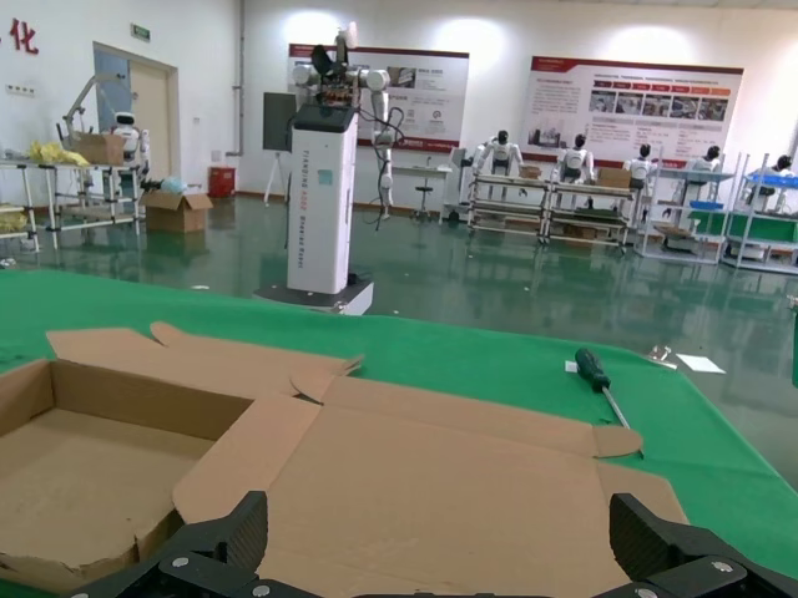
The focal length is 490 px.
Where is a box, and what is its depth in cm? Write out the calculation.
Position in the image: (172, 212)
Endpoints: (147, 210), (206, 214)
Span in the image = √((206 − 147)² + (214 − 210)²) = 59 px
Physical span ≈ 60.0 cm
Distance = focal length × physical span / span in the image = 490 × 60.0 / 59 = 498.3 cm
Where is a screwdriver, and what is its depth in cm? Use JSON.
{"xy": [589, 366], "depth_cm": 66.5}
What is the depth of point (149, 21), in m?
5.57
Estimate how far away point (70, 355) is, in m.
0.50
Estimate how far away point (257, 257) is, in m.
4.38
